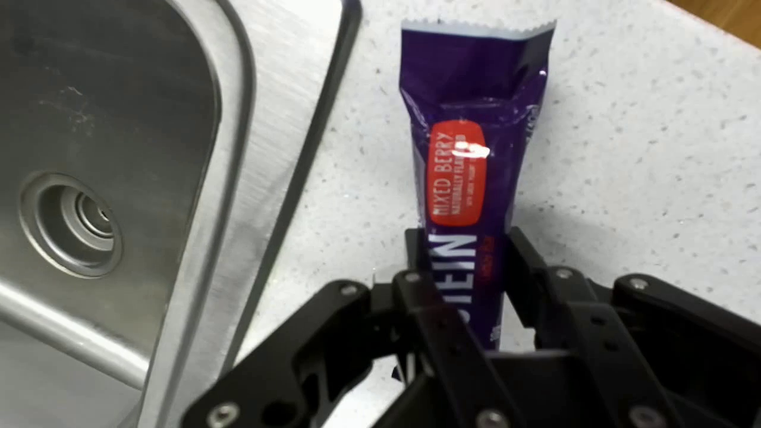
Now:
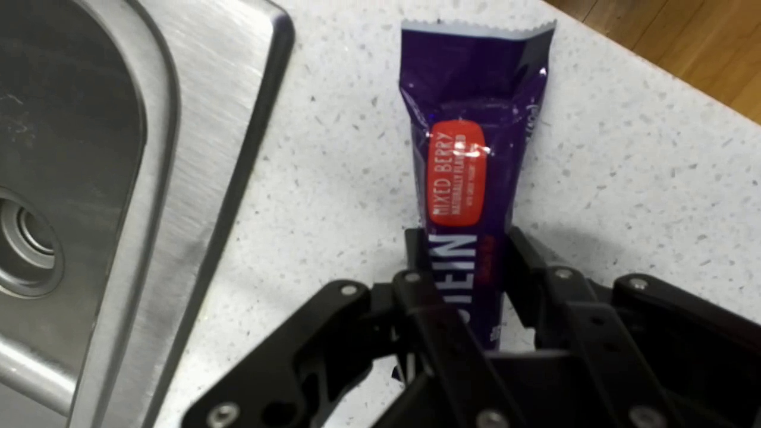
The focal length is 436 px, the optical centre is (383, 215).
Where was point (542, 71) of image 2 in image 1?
moved
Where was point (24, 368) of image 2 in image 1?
[90, 344]
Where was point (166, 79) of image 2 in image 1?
[240, 60]
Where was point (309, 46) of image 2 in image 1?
[375, 22]
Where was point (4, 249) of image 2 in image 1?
[63, 232]
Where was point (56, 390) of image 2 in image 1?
[121, 362]
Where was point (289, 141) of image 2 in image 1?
[355, 114]
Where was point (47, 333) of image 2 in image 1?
[109, 311]
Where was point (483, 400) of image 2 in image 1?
on the gripper
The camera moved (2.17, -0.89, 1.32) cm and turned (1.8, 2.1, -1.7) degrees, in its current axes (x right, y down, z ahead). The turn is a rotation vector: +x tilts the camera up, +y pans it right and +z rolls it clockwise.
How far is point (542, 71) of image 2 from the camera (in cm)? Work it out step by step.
Same point in image 1: it moved, so can't triangulate
Depth by eye ~ 15.3 cm
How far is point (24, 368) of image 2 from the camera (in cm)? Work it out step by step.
Same point in image 1: (90, 344)
Lens distortion: small
With the camera's turn undone = (90, 344) rotated by (-1.8, -2.1, 1.7) degrees = (59, 353)
Parallax in x = 59 - 24 = 35 px
Pixels from centre = 59 - 383 = -324 px
Depth = (focal length * move right - pixels from centre * move ahead) / parallax = (436 * 2.17 - (-324) * 1.32) / 35 = (946.12 - (-427.68)) / 35 = 1373.8 / 35 = 39.3 cm
